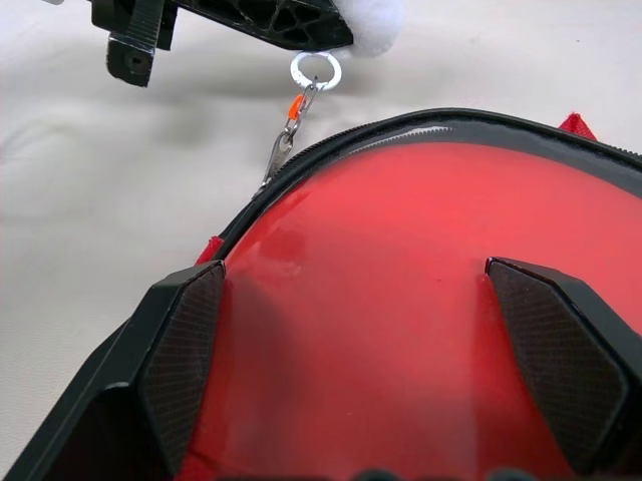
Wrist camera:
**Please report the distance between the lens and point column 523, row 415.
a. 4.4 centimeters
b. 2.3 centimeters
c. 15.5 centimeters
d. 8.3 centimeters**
d

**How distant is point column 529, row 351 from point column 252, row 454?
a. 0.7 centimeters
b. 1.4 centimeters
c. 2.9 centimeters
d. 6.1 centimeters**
d

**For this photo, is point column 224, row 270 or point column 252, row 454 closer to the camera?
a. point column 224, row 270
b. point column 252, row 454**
b

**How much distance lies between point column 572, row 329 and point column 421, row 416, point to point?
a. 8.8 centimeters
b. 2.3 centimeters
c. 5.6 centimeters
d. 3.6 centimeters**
d

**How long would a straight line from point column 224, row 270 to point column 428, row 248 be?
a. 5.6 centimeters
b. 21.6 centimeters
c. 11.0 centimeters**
a

